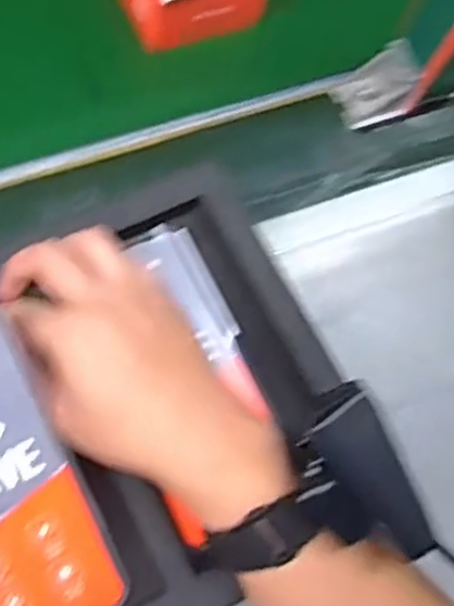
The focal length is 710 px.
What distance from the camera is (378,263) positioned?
1.644 ft

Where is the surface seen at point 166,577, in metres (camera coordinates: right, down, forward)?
(-0.032, 0.134, 0.360)

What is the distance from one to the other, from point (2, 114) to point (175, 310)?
0.447 metres

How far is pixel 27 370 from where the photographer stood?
0.323m

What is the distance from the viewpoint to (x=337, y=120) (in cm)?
54.4

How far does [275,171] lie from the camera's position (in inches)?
20.02

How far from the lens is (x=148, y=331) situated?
1.116 ft

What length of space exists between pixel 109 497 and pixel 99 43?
20.74 inches

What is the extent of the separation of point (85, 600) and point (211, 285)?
0.591ft

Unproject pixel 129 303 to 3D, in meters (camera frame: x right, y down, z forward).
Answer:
(-0.049, -0.001, 0.345)

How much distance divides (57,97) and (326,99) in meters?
0.314

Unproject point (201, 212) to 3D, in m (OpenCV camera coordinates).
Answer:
(-0.017, -0.055, 0.423)

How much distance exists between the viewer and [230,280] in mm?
421

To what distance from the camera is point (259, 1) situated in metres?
0.521

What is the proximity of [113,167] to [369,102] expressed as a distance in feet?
0.656

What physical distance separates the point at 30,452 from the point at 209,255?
0.158 m

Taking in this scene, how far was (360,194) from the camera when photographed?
0.511 metres

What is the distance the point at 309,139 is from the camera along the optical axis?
532 mm
